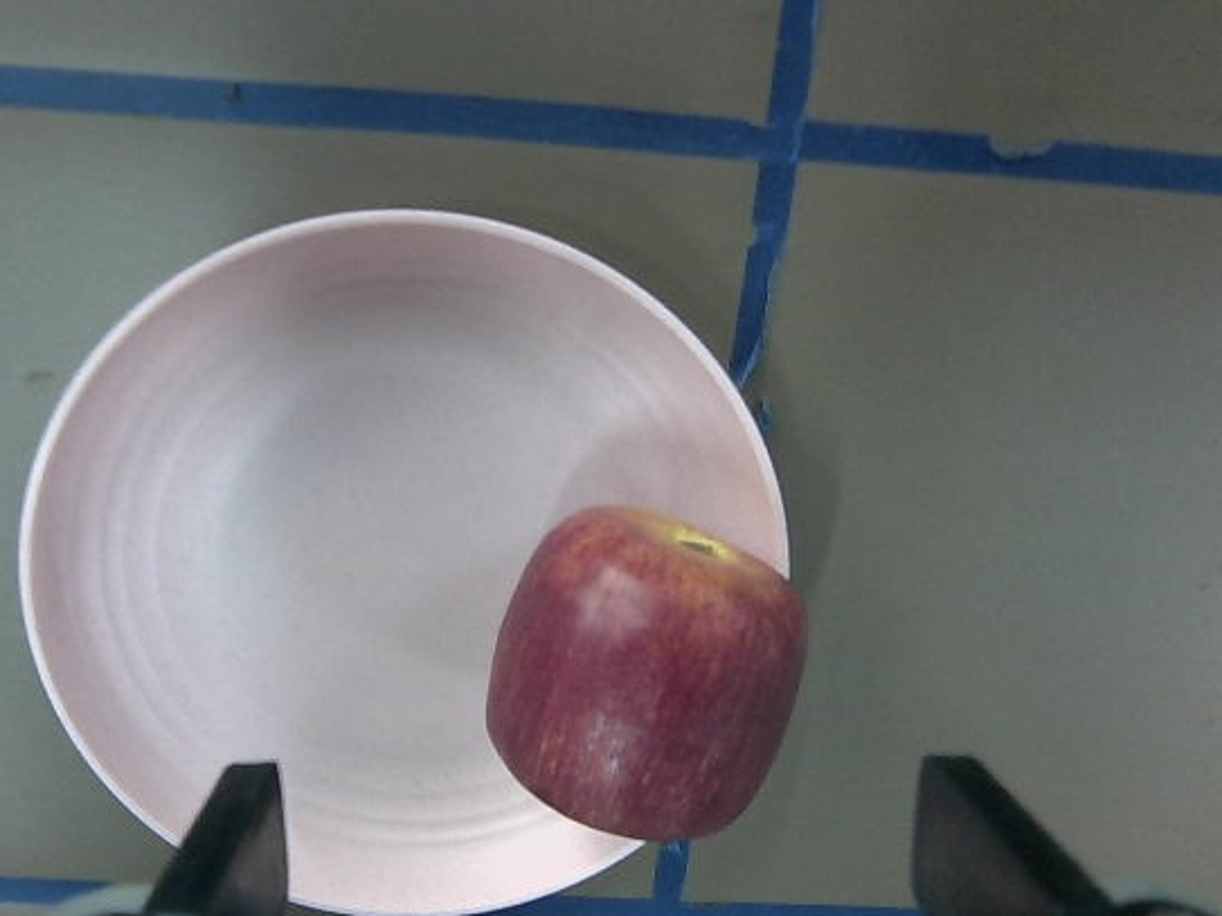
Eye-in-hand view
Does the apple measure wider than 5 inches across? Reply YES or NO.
NO
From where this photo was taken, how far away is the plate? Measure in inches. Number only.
11.3
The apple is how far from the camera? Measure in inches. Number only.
9.1
